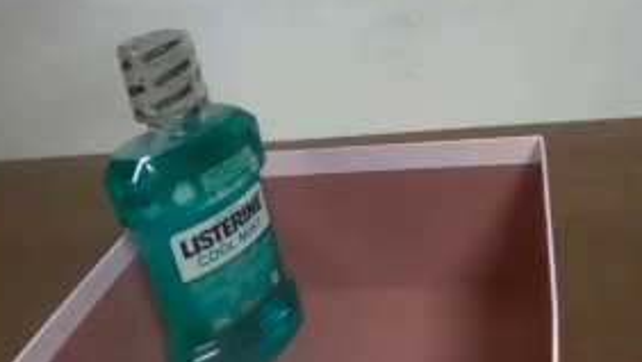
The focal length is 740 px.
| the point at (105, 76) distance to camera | 68.0 centimeters |
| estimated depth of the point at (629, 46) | 56.2 centimeters |
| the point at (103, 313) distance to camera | 32.5 centimeters |
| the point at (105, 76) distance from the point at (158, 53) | 38.6 centimeters |
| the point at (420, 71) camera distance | 61.2 centimeters |
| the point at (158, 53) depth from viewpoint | 31.6 centimeters |
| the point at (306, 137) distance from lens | 66.7 centimeters |
